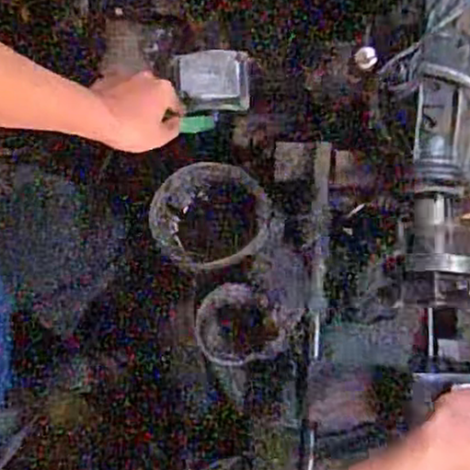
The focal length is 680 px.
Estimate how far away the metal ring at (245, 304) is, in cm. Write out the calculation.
Edges: (193, 330), (285, 330)
Physical size ≈ 10.0 cm
Size in the image = 285 - 193 = 92 px
Distance = focal length * physical size / size in the image = 680 * 10.0 / 92 = 73.9 cm
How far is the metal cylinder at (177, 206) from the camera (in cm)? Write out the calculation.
Edges: (148, 217), (272, 217)
Physical size ≈ 13.6 cm
Size in the image = 272 - 148 = 124 px
Distance = focal length * physical size / size in the image = 680 * 13.6 / 124 = 74.6 cm
